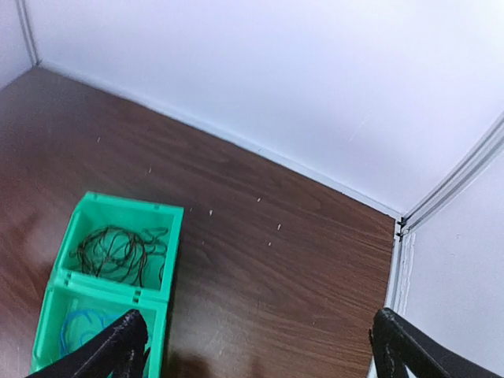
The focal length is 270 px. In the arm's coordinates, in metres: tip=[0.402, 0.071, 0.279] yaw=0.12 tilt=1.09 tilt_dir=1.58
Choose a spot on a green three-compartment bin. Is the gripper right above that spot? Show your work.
Green three-compartment bin: pixel (83, 302)
Spot straight below the gripper: (218, 355)
Error right in the image ~ -0.195 m
Error up in the image ~ 0.046 m
Image right, in the arm's axes = (cos(yaw), sin(yaw)) = (cos(0.12), sin(0.12)) = (0.993, 0.120)
Image up, in the arm's axes = (-sin(yaw), cos(yaw)) = (-0.120, 0.993)
Move = error right * image right + error up * image up = -0.195 * (0.993, 0.120) + 0.046 * (-0.120, 0.993) = (-0.199, 0.022) m
New position = tip + move = (0.402, 0.071) + (-0.199, 0.022) = (0.203, 0.093) m
Length of the move = sqrt((-0.199)**2 + 0.022**2) = 0.200 m
Lined up (within 0.02 m)? 0.200 >= 0.02, so no
